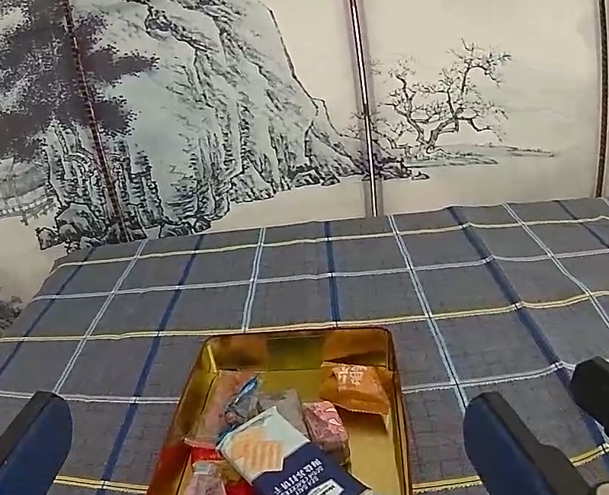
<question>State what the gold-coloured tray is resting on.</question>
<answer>The gold-coloured tray is resting on a grey checked cloth.</answer>
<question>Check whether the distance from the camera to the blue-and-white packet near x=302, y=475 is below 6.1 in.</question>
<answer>nope</answer>
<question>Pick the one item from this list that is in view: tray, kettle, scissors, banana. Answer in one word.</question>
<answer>Tray</answer>
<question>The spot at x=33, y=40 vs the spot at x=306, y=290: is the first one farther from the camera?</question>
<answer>yep</answer>
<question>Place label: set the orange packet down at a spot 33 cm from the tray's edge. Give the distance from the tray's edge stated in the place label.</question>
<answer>33 cm</answer>
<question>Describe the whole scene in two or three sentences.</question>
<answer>A shiny gold-coloured tray holding several small wrapped packets sits on a grey cloth with blue, white and yellow lines. Behind it is a pale panelled backdrop painted with rocky cliffs and trees in an ink-wash style. Dark gripper parts show at the left and right edges.</answer>
